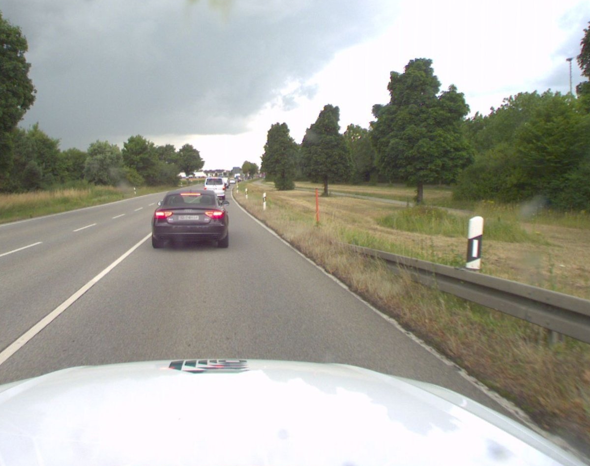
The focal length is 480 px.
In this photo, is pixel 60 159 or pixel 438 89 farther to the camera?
pixel 60 159

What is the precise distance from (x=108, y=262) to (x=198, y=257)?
183cm

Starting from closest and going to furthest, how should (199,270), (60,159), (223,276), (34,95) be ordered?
(223,276)
(199,270)
(34,95)
(60,159)

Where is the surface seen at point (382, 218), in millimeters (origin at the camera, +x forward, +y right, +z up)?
(26286, 4248, 814)

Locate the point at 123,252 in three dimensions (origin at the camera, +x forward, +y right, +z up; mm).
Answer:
(10283, -3877, -454)

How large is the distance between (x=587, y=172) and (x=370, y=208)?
14.1 m

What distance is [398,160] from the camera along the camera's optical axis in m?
34.2

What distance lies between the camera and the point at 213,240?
10483 mm

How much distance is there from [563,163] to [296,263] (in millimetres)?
33743

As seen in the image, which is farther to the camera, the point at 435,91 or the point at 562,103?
the point at 562,103

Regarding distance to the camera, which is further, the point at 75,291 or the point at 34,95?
the point at 34,95

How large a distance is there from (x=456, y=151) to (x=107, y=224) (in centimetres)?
2422

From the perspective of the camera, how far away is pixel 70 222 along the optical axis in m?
18.2

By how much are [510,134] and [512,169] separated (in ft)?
23.7

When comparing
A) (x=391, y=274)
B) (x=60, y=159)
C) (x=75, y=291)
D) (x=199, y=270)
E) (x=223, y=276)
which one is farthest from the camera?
(x=60, y=159)

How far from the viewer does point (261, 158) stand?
73.7m

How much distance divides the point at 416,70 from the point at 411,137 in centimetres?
478

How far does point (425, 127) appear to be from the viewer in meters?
33.4

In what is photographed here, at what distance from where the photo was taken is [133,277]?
7.56 metres

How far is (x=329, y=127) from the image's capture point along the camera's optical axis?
2121 inches

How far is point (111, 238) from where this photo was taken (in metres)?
13.1

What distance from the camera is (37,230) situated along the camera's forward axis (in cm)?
1518

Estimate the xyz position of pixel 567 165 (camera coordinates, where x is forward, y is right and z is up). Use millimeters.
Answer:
(38879, 19116, 5040)
